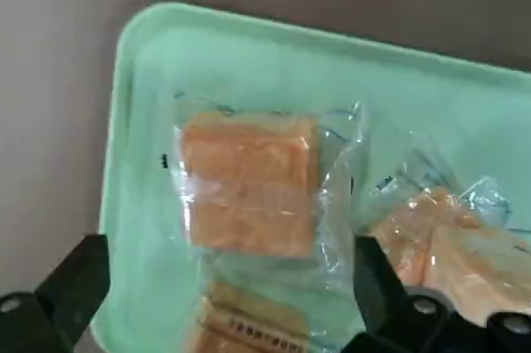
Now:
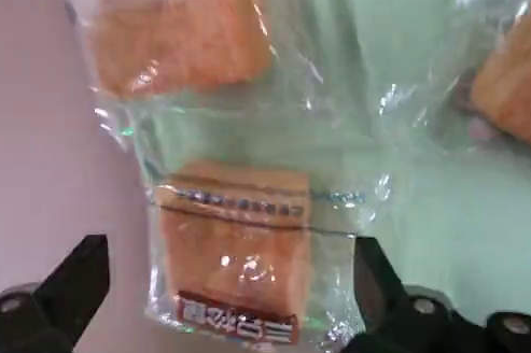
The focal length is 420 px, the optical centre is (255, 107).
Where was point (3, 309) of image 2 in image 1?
on the gripper
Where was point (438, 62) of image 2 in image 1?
[348, 216]
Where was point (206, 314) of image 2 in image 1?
out of view
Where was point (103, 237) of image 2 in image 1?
on the gripper
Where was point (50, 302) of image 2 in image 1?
on the gripper
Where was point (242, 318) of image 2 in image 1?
out of view
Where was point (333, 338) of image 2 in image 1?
out of view
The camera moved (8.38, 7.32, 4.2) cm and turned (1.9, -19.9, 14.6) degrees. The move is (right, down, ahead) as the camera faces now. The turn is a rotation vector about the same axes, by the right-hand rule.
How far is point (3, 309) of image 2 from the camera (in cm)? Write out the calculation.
Same point in image 1: it moves with the camera, so can't triangulate
Estimated depth ≈ 9.4 cm
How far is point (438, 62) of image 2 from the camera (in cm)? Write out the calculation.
Same point in image 1: (348, 216)
Lens distortion: small
Without the rotation = (348, 216) rotated by (-1.9, 19.9, -14.6) degrees = (555, 198)
Disparity in y = 198 - 62 = 136 px
Pixels from centre = 198 - 107 = 91 px
Depth = (focal length · move down - pixels from centre · move ahead) / disparity = (420 · 7.32 - 91 · 4.2) / 136 = (3074.4 - 382.2) / 136 = 2692.2 / 136 = 19.8 cm
